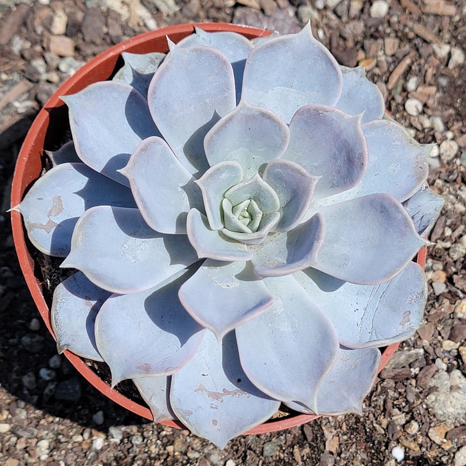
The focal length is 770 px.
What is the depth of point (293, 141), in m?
0.249
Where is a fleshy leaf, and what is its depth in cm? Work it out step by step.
Pixel: (125, 250)
Edges: (72, 240), (194, 261)
Span in pixels = sqrt((194 - 72)**2 + (261 - 240)**2) = 124 px
Real span ~ 4.0 cm
Depth = focal length * real span / span in pixels = 770 * 4.0 / 124 = 24.8 cm
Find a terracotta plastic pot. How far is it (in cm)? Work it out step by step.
Pixel: (33, 168)
Edges: (81, 70), (170, 425)
Span in pixels = sqrt((170 - 81)**2 + (425 - 70)**2) = 366 px
Real span ~ 13.7 cm
Depth = focal length * real span / span in pixels = 770 * 13.7 / 366 = 28.8 cm
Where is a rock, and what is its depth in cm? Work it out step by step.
Pixel: (404, 358)
Edges: (385, 366), (423, 350)
Span in pixels = sqrt((423 - 385)**2 + (366 - 350)**2) = 41 px
Real span ~ 1.8 cm
Depth = focal length * real span / span in pixels = 770 * 1.8 / 41 = 33.8 cm
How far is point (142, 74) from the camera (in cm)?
28.0
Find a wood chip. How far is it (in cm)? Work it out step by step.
Pixel: (400, 70)
Edges: (387, 87), (413, 51)
Span in pixels = sqrt((413 - 387)**2 + (87 - 51)**2) = 44 px
Real span ~ 2.1 cm
Depth = focal length * real span / span in pixels = 770 * 2.1 / 44 = 36.8 cm
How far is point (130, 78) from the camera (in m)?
0.279
